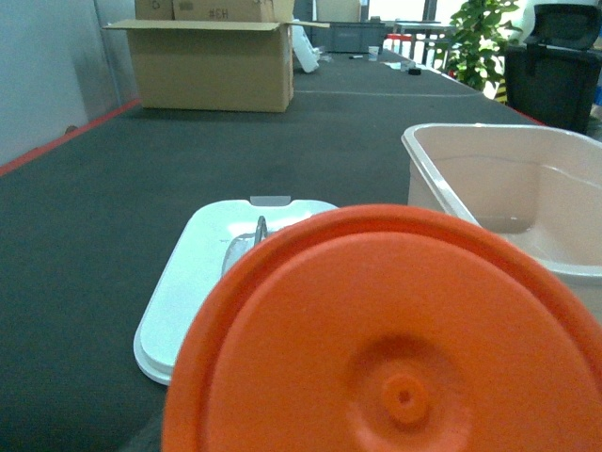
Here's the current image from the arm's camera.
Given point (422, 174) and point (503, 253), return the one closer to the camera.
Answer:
Point (503, 253).
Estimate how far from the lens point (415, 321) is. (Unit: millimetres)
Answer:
About 75 mm.
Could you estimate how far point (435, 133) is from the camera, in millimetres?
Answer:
About 500 mm.
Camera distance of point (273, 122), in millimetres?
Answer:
About 1078 mm.
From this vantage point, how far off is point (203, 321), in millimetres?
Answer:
About 74 mm.
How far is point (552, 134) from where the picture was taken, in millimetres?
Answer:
About 485 mm.
